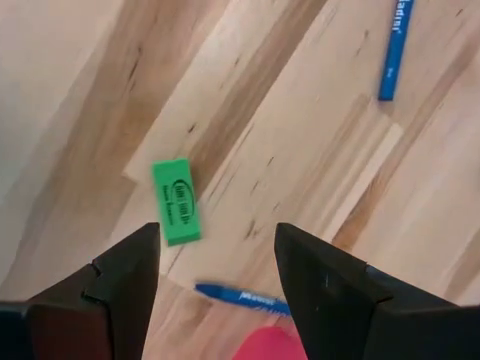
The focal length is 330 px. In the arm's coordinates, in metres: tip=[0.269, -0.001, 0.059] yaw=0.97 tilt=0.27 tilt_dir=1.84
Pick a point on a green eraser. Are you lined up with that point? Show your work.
Green eraser: pixel (170, 171)
Spot straight below the gripper: (190, 199)
Error right in the image ~ -0.012 m
Error up in the image ~ 0.016 m
Image right, in the arm's axes = (cos(yaw), sin(yaw)) = (cos(0.97), sin(0.97)) = (0.565, 0.825)
Image up, in the arm's axes = (-sin(yaw), cos(yaw)) = (-0.825, 0.565)
Move = error right * image right + error up * image up = -0.012 * (0.565, 0.825) + 0.016 * (-0.825, 0.565) = (-0.020, -0.001) m
Target = tip + move = (0.269, -0.001) + (-0.020, -0.001) = (0.249, -0.002) m
Distance to move = sqrt((-0.020)**2 + (-0.001)**2) = 0.02002 m
Lined up (within 0.02 m)? 0.02002 >= 0.02, so no
